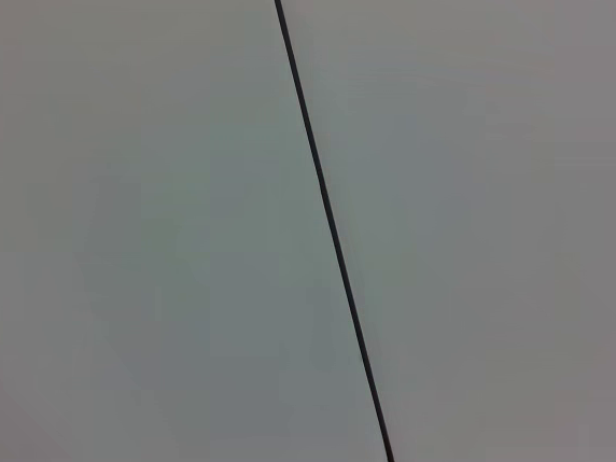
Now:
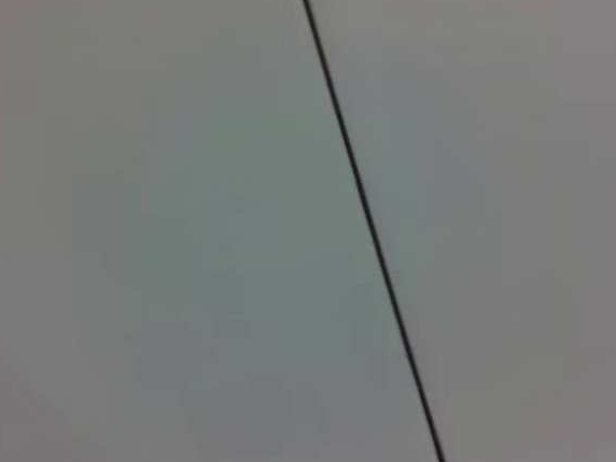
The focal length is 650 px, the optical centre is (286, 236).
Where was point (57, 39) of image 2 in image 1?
[22, 29]
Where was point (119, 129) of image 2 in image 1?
[81, 121]
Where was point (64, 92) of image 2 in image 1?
[27, 82]
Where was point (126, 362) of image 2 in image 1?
[81, 350]
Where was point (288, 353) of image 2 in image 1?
[241, 346]
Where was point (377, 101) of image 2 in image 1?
[336, 104]
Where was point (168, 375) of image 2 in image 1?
[122, 364]
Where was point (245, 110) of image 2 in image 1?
[206, 107]
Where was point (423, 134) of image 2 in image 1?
[379, 137]
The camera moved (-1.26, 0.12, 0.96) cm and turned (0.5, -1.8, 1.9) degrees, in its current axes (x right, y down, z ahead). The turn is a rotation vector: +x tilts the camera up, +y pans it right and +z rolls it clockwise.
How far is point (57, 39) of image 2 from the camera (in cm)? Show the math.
Match in image 1: (22, 29)
Lens distortion: small
Corrected for the turn = (22, 29) rotated by (-0.5, 1.8, -1.9) degrees = (40, 46)
Disparity in x = 40 - 57 = -17 px
Pixels from centre = 40 - 286 = -246 px
Depth = (focal length · move right - pixels from centre · move ahead) / disparity = (650 · (-1.26) - (-246) · 0.96) / (-17) = (-819 - (-236.16)) / (-17) = -582.84 / (-17) = 34.3 cm
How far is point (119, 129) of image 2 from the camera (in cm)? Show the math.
Match in image 1: (81, 121)
Lens distortion: small
Corrected for the turn = (81, 121) rotated by (-0.5, 1.8, -1.9) degrees = (100, 134)
Disparity in x = 100 - 119 = -19 px
Pixels from centre = 100 - 286 = -186 px
Depth = (focal length · move right - pixels from centre · move ahead) / disparity = (650 · (-1.26) - (-186) · 0.96) / (-19) = (-819 - (-178.56)) / (-19) = -640.44 / (-19) = 33.7 cm
